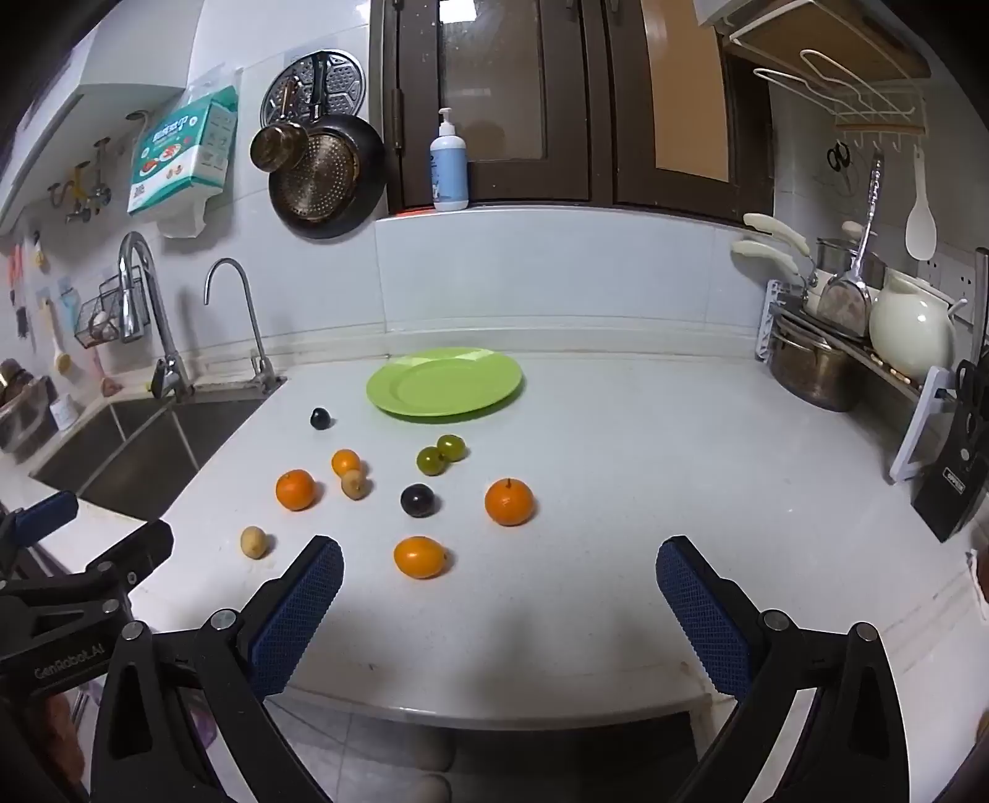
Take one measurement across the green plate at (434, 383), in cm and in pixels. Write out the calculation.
Real size ≈ 21.9 cm
Edge pixels: (366, 390), (521, 373)
Apparent size = sqrt((521 - 366)^2 + (390 - 373)^2) = 156 px
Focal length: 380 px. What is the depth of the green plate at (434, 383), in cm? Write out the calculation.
Distance from the camera = focal length * real size / apparent size = 380 * 21.9 / 156 = 53.3 cm
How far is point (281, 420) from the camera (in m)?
0.483
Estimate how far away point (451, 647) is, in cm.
21.9
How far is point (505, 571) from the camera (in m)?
0.274
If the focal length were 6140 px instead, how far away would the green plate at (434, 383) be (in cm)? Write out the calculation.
Distance from the camera = focal length * real size / apparent size = 6140 * 21.9 / 156 = 862.0 cm
